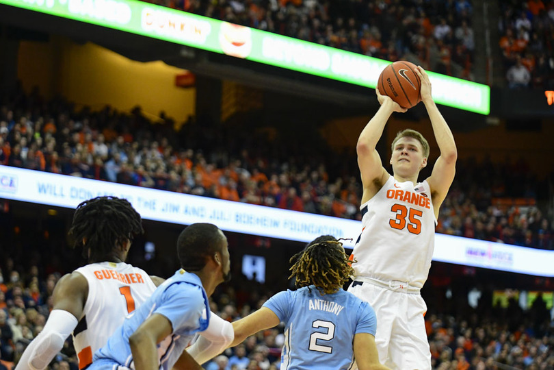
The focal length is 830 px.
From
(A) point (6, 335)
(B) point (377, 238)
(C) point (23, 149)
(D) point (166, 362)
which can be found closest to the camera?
(D) point (166, 362)

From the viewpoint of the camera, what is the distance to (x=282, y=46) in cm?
1902

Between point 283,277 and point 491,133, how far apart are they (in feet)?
34.6

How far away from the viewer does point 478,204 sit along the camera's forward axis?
22594 mm

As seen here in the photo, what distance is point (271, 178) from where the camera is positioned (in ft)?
59.8

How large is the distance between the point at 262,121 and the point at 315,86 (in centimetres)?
436

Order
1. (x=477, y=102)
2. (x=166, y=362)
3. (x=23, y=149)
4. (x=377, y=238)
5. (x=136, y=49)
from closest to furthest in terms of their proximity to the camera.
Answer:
(x=166, y=362)
(x=377, y=238)
(x=23, y=149)
(x=136, y=49)
(x=477, y=102)

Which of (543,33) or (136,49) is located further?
(543,33)

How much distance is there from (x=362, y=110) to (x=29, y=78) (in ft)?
30.8

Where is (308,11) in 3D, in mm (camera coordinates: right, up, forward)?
(768, 4264, 20484)

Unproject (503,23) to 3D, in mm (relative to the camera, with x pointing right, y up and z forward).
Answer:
(6598, 4687, 24141)

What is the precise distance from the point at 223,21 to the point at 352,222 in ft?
17.1

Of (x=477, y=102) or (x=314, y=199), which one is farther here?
(x=477, y=102)

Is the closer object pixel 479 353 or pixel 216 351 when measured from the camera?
pixel 216 351

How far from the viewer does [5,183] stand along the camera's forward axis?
46.8 feet

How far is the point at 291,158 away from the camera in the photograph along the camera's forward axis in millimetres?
20531

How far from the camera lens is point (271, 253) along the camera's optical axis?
2284 cm

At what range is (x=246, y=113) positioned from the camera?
24.4m

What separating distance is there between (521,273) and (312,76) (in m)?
7.44

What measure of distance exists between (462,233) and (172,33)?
8476 millimetres

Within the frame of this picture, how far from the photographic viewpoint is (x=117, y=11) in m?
17.0

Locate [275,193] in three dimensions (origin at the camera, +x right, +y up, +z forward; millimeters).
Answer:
(-36, -180, 17469)

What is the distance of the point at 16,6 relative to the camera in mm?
16109
